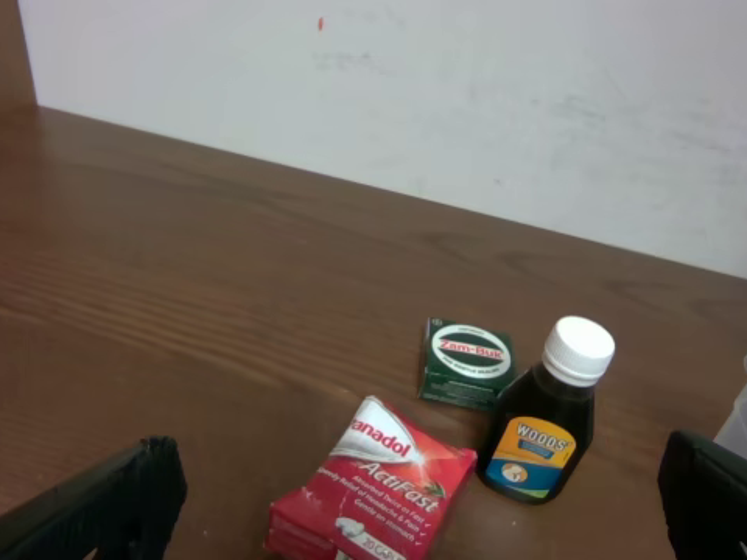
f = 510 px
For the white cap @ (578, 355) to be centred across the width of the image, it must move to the left.
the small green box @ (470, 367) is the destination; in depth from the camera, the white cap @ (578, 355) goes farther
